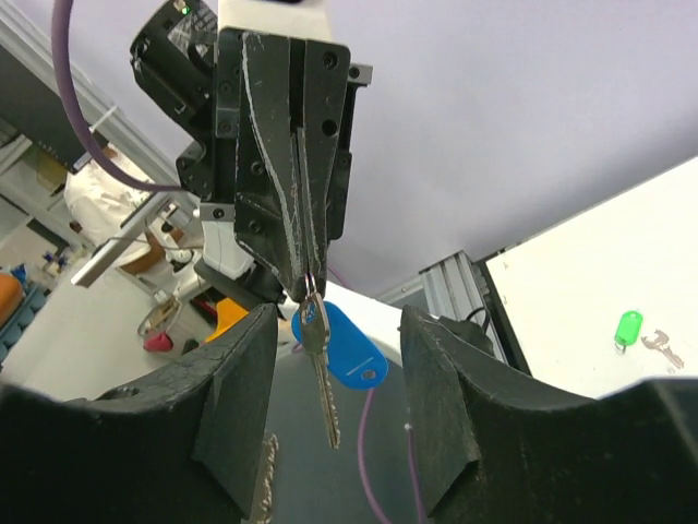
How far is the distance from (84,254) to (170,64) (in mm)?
2800

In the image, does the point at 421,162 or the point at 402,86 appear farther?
the point at 421,162

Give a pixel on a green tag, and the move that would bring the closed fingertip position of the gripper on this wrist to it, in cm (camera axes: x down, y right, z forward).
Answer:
(626,328), offset (6.4, 34.5, 37.1)

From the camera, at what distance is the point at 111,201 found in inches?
52.00

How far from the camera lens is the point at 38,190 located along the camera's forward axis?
2.552 meters

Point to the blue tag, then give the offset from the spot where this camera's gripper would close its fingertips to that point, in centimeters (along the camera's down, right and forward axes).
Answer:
[347, 347], offset (1.7, 0.3, 2.8)

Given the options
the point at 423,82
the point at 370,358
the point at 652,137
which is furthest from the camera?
the point at 652,137

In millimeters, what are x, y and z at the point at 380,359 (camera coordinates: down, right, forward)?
(42, 14, 182)

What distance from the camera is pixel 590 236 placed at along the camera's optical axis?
25.34 inches

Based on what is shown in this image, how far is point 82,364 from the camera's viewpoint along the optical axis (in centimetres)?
225.1

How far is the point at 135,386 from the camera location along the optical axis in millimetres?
77

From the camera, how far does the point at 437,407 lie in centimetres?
9.1

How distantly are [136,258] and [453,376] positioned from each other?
4.957 feet

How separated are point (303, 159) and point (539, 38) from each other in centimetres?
51.8

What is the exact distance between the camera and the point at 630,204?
25.05 inches

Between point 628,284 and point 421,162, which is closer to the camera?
point 628,284

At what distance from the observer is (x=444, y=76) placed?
58.0cm

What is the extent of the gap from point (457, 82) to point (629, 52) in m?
0.231

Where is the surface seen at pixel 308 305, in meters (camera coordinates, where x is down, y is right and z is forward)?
(0.017, -0.014, 0.160)

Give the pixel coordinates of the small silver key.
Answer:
[324,385]
